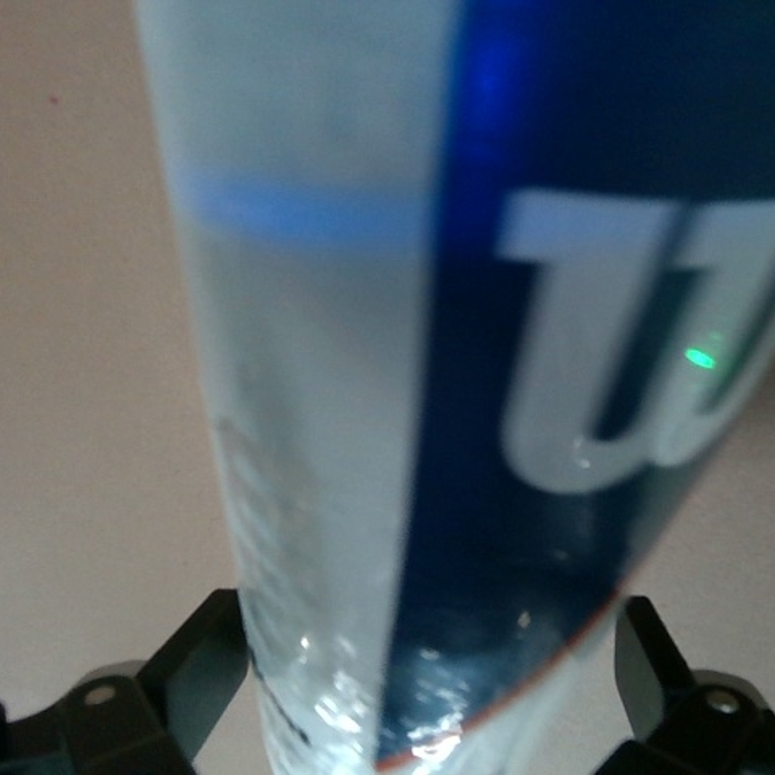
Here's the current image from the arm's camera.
Robot: what's my move to the can at [514, 323] in my own frame, on all axes?
1.8 cm to the right / 7.9 cm up / 4.1 cm back
